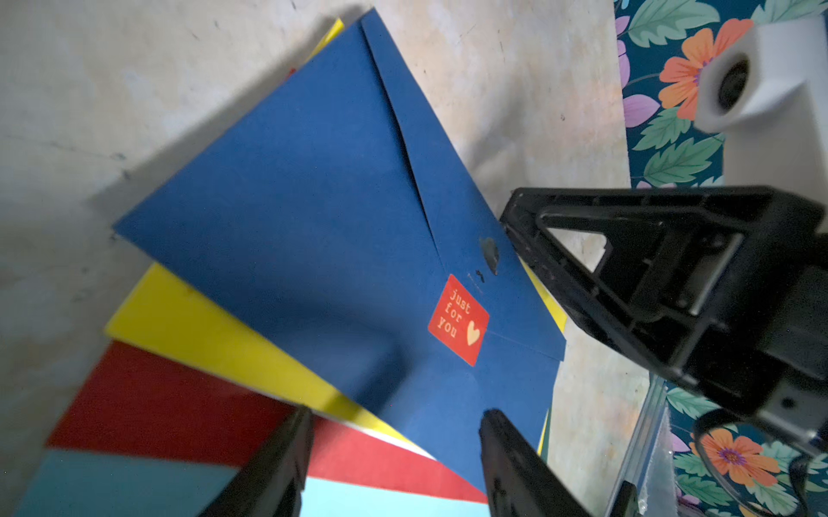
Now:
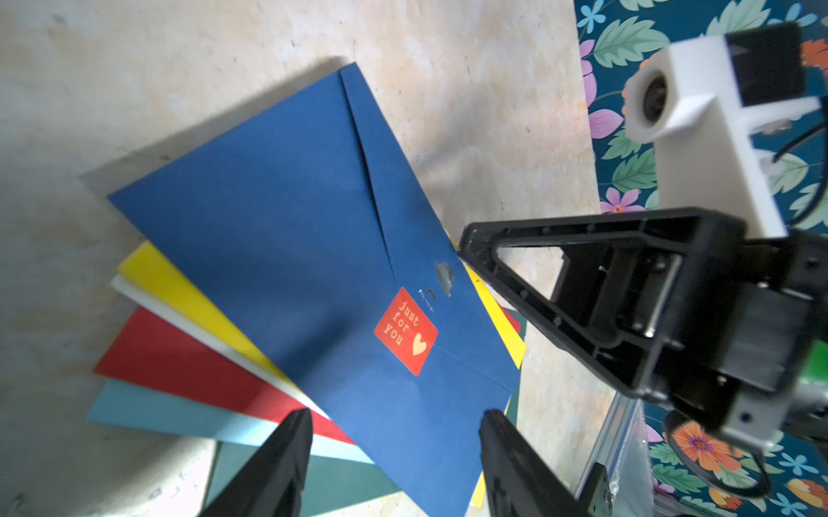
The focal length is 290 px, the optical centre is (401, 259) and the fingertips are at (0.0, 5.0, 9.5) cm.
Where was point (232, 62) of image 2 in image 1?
[213, 27]
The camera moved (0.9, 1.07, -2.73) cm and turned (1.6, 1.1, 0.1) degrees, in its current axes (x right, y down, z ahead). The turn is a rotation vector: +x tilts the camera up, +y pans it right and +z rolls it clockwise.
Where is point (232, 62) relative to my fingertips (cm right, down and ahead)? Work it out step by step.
Match in image 1: (213, 27)
Lens distortion: small, but non-square pixels can throw off triangulation
Estimated depth ~ 11.1 cm
Right of the camera ~ -6.5 cm
Down from the camera ~ -7.1 cm
From the fingertips = (right, down, depth) - fingertips = (-6.5, -7.1, 11.1) - (0.0, 5.0, 9.5) = (-6.5, -12.1, 1.6) cm
Is that point where the fingertips would close? no
